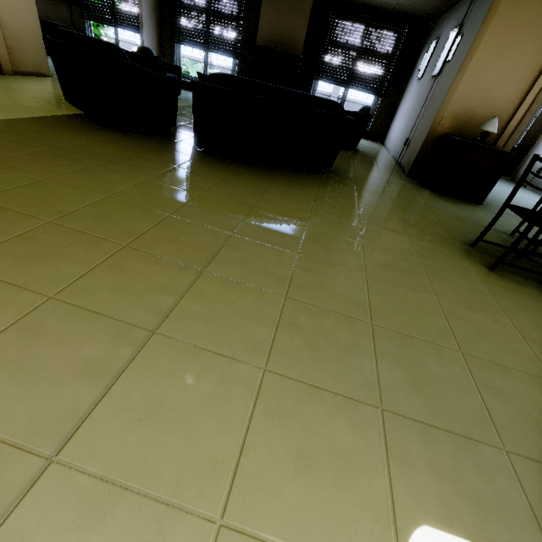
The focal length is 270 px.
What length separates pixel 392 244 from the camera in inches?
96.1

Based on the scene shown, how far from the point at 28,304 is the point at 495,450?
199 cm

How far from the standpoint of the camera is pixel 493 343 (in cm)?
160

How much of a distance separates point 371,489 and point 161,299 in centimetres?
112

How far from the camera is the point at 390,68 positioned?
7.29 metres

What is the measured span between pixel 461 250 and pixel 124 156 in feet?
11.6

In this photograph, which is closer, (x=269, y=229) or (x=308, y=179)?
(x=269, y=229)

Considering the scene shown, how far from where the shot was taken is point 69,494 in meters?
0.71

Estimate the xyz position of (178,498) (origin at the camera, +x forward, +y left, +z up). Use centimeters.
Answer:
(75, 26, -63)

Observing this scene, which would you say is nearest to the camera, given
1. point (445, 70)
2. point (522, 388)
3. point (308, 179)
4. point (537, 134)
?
point (522, 388)

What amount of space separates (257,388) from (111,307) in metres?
0.75

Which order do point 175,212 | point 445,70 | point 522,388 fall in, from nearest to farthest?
1. point 522,388
2. point 175,212
3. point 445,70

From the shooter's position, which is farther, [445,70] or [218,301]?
[445,70]

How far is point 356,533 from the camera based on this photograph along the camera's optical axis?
0.77 m

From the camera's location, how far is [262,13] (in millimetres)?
7223

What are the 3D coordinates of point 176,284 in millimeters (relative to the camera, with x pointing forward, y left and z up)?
(1433, 499, -74)

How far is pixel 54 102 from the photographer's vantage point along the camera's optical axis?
155 inches

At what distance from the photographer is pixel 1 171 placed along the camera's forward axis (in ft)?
6.58

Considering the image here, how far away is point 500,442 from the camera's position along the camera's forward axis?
3.59ft

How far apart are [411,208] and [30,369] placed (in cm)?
380

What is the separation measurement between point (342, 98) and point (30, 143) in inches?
313

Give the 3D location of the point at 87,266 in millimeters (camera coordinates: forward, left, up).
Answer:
(1404, 950, 24)

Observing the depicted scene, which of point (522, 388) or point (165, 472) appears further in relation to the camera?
point (522, 388)
